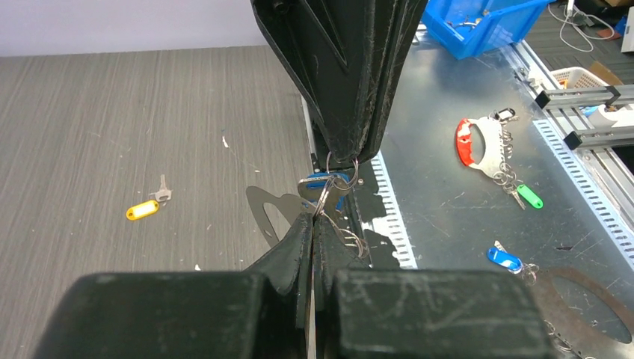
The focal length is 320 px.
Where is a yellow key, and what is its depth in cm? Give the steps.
Location: (139, 211)
Edges: (126, 216), (158, 204)
Apparent size = √((158 - 126)² + (216 - 204)²) = 34 px
Actual size ≈ 5.1 cm
Distance = focal length × actual size / apparent size = 320 × 5.1 / 34 = 48.0 cm
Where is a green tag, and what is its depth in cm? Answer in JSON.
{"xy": [525, 191], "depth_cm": 55.6}
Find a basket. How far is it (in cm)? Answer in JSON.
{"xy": [577, 78], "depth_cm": 147.2}
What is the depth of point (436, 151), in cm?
60.0
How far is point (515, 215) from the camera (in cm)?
53.3
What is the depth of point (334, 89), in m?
0.130
